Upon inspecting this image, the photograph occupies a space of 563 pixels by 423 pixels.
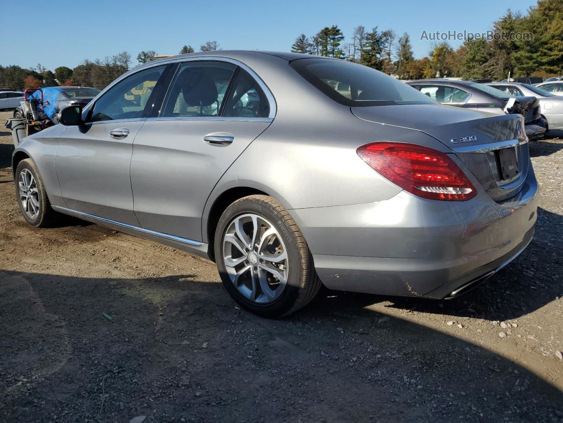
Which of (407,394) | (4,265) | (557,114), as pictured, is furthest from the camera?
(557,114)

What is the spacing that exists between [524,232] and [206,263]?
2444 millimetres

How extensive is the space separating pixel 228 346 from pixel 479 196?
1597 mm

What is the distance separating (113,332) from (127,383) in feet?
1.86

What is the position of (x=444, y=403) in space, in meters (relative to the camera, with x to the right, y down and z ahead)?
(0.75, 0.89, 2.27)

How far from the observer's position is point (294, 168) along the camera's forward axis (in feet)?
8.98

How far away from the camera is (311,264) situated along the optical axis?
283 cm

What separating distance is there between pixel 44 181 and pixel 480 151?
3997 mm

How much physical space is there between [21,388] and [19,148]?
3392 mm

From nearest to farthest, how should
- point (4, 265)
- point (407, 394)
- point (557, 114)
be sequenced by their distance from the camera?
point (407, 394) → point (4, 265) → point (557, 114)

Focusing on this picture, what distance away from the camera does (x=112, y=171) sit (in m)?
3.88

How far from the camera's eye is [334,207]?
260cm

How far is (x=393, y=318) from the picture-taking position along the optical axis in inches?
123

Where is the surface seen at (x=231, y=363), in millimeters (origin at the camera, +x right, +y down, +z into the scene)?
(-269, 811, 2627)

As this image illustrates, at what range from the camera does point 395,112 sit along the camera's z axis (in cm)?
282

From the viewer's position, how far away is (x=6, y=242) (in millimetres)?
4719

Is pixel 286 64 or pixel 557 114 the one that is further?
pixel 557 114

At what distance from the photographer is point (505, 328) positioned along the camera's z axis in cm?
299

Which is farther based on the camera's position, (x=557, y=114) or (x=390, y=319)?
(x=557, y=114)

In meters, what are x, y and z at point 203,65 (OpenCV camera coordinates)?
(-0.57, -1.06, 3.59)

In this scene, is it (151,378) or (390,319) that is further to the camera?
(390,319)

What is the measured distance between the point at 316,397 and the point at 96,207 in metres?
2.70

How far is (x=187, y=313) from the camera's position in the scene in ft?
10.5
